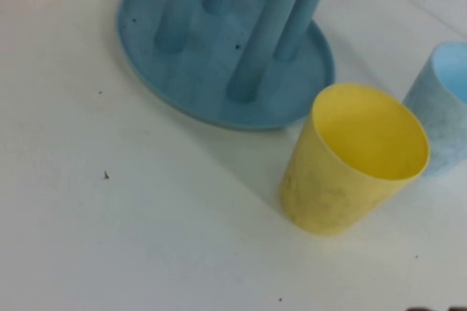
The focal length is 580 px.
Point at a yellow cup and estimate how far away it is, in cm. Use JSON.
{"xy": [362, 148], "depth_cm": 40.2}
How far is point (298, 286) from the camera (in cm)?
37.9
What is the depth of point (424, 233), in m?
0.437
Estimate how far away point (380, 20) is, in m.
0.586
